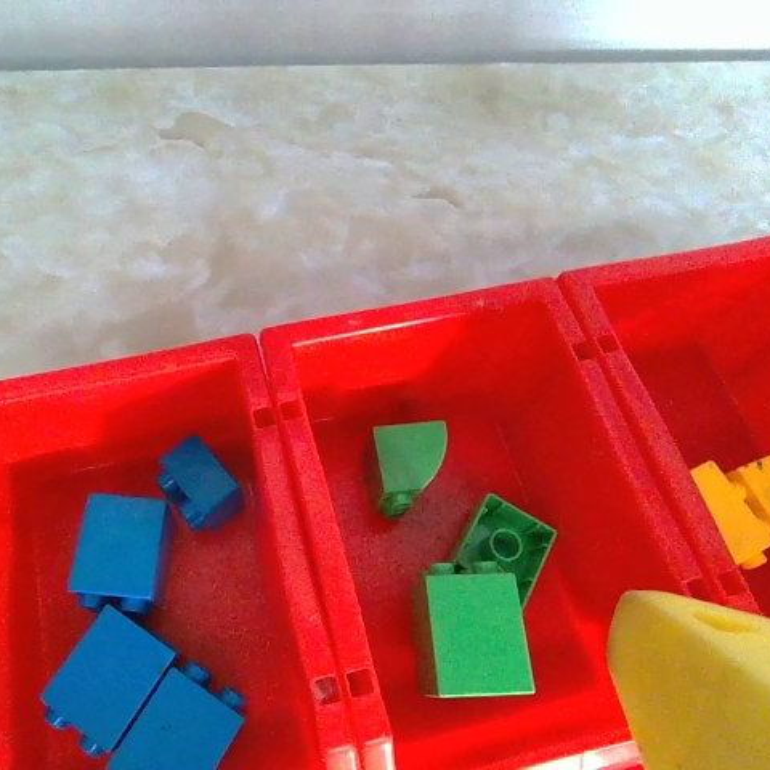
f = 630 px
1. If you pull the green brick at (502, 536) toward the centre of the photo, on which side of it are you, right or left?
Left.
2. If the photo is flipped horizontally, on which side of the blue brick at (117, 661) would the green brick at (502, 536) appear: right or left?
Left.
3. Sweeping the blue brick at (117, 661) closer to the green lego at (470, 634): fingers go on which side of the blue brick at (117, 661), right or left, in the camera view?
Left.
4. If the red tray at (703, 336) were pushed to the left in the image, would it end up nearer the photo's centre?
Yes.
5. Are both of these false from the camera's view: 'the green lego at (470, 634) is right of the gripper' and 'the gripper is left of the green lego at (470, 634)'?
No.
